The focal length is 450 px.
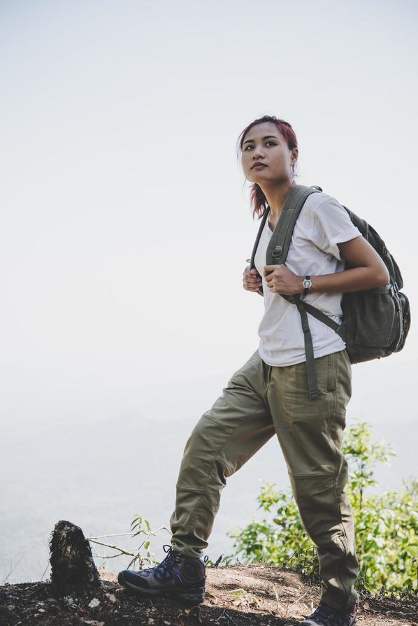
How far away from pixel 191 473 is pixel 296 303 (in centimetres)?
104

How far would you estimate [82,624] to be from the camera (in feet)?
6.61

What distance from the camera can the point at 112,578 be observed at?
9.23 feet

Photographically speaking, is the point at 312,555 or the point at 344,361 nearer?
the point at 344,361

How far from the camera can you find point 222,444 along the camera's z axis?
2420 millimetres

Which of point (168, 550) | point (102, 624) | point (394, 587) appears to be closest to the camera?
point (102, 624)

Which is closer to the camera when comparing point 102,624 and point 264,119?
point 102,624

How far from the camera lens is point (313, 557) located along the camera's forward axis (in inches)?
151

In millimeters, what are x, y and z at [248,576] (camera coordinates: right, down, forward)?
(288, 1918, 3296)

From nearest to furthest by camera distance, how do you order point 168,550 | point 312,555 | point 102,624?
1. point 102,624
2. point 168,550
3. point 312,555

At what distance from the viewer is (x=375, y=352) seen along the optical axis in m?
2.30

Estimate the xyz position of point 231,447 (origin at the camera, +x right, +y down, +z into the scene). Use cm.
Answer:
(12, 73, 245)

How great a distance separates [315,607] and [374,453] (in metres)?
3.33

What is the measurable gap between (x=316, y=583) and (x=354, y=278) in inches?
101

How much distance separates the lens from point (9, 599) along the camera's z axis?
7.23 ft

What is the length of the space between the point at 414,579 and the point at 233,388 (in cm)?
517

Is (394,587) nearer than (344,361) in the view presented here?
No

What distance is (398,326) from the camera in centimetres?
229

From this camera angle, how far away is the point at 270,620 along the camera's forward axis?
247cm

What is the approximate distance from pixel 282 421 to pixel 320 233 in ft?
3.20

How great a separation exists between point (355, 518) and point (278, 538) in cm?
101

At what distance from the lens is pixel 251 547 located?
235 inches

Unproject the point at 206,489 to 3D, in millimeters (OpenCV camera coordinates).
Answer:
(-13, 919, 2366)
